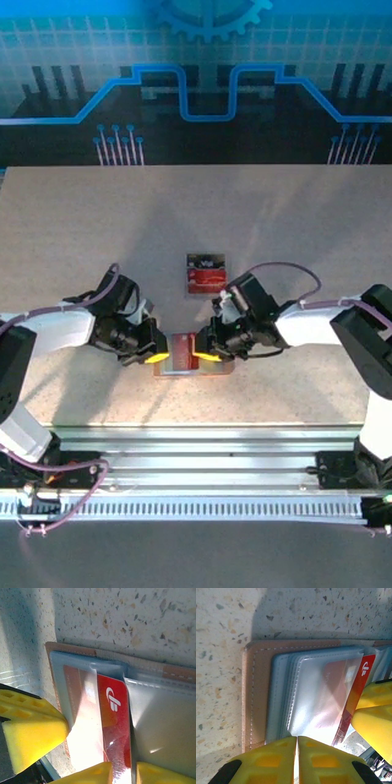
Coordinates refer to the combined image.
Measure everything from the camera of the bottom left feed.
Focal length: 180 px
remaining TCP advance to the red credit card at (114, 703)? Roughly 0.8 centimetres ahead of the tips.
